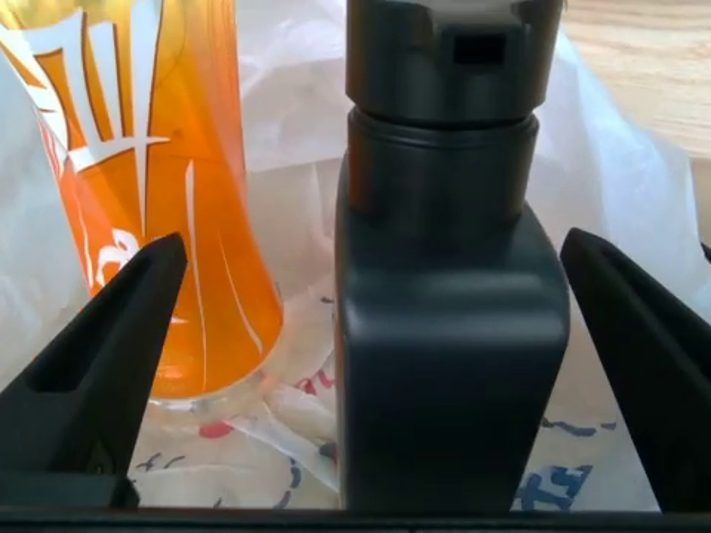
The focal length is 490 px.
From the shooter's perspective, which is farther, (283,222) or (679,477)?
(283,222)

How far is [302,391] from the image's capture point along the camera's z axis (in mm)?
178

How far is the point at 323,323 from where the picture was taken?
0.20m

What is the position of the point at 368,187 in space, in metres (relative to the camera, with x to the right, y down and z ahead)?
(0.002, -0.012, 0.076)

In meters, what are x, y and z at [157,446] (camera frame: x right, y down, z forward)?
(-0.066, 0.060, 0.160)

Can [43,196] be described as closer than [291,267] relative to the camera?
Yes

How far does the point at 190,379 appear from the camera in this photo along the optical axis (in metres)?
0.15

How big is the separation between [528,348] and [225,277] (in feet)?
0.32

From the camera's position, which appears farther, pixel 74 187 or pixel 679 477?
pixel 74 187

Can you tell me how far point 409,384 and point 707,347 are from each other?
0.06 metres

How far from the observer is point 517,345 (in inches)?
2.66

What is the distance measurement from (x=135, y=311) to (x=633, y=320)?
0.312ft

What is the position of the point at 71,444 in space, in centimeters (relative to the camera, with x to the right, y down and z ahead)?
(-3.9, 2.4, 6.5)

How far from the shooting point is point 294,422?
0.551ft

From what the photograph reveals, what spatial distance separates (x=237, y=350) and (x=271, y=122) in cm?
9.7

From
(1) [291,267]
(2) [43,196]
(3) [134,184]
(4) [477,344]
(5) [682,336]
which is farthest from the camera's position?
(1) [291,267]

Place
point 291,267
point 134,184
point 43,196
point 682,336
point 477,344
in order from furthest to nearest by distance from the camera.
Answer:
point 291,267 → point 43,196 → point 134,184 → point 682,336 → point 477,344

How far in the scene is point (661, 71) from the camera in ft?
1.09

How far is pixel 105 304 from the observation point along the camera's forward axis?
0.09 metres

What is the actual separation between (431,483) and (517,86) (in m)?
0.07

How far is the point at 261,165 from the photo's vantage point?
0.21 metres

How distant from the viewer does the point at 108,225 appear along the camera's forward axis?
122 millimetres
